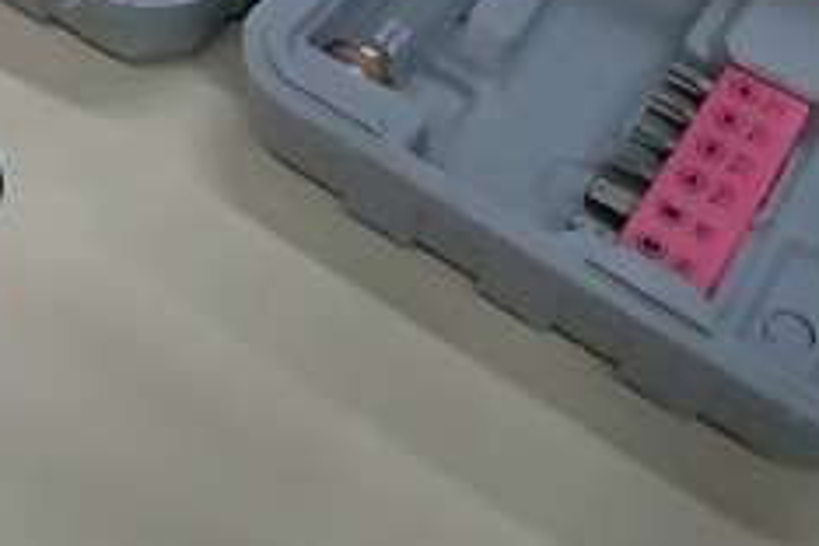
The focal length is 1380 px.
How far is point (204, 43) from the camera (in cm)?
24.7
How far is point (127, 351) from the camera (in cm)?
20.7
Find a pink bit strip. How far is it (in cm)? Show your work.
Pixel: (715, 183)
Endpoints: (676, 151), (764, 202)
Apparent size = sqrt((764 - 676)^2 + (202 - 151)^2) = 102 px
Actual size: about 1.6 cm
Depth = focal length * actual size / apparent size = 1380 * 1.6 / 102 = 21.6 cm
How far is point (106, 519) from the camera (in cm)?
19.1
